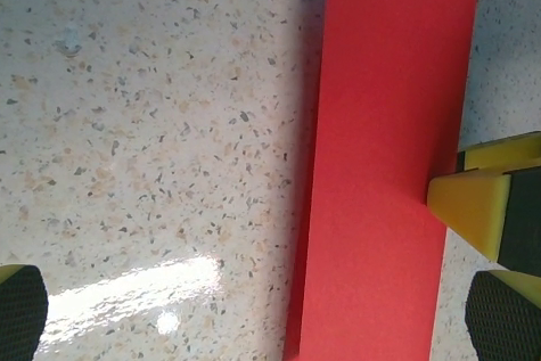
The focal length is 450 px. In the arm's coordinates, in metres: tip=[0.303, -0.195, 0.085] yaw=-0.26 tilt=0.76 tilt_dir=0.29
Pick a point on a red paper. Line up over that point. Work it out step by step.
Red paper: at (398, 34)
Where the gripper would land: (118, 206)
Error right in the image ≈ 0.119 m
Error up in the image ≈ 0.064 m
Image right, in the arm's axes = (cos(yaw), sin(yaw)) = (cos(-0.26), sin(-0.26)) = (0.966, -0.257)
Image up, in the arm's axes = (-sin(yaw), cos(yaw)) = (0.257, 0.966)
Move = error right × image right + error up × image up = 0.119 × (0.966, -0.257) + 0.064 × (0.257, 0.966) = (0.131, 0.031) m
Goal = tip + move = (0.303, -0.195) + (0.131, 0.031) = (0.434, -0.164) m
Length of the move = √(0.131² + 0.031²) = 0.135 m
Lined up before the move (within 0.02 m)? 0.135 ≥ 0.02, so no
